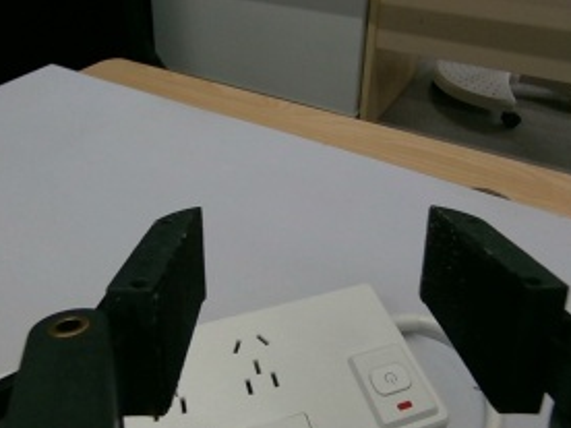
Q1. Tell me the distance between pixel (274,187) and pixel (398,73). Measure in centimetres. Reply in plain English.
A1. Taking depth into account, pixel (274,187) and pixel (398,73) are 150.3 cm apart.

Q2. Which is closer to the camera if you compare pixel (274,187) and pixel (85,98)? Reply in plain English.
A2. Of the two, pixel (274,187) and pixel (85,98), the one nearest the camera is pixel (274,187).

Q3. Determine whether pixel (106,236) or pixel (54,96) is closer to the camera. Reply in plain English.
A3. Pixel (106,236) and pixel (54,96) differ in depth, and the closer of them is pixel (106,236).

